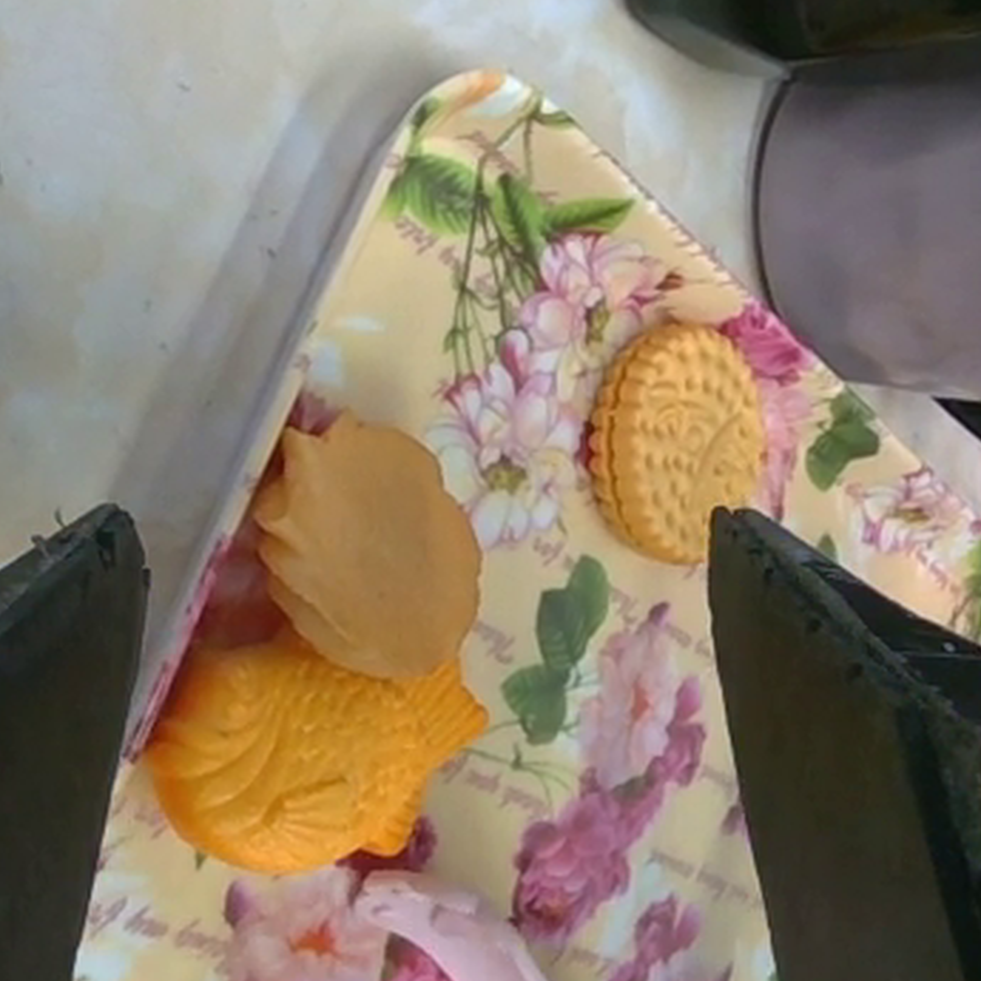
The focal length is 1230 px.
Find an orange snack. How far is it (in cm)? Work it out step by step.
Position in the image: (299, 749)
Edges: (292, 871), (327, 661)
Span in pixels = sqrt((327 - 292)^2 + (871 - 661)^2) = 213 px
True span: about 3.0 cm
Depth = focal length * true span / span in pixels = 1230 * 3.0 / 213 = 17.3 cm
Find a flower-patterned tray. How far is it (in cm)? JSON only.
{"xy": [516, 260], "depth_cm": 22.6}
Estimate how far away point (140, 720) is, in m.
0.165
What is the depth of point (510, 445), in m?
0.227
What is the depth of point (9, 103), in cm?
16.6
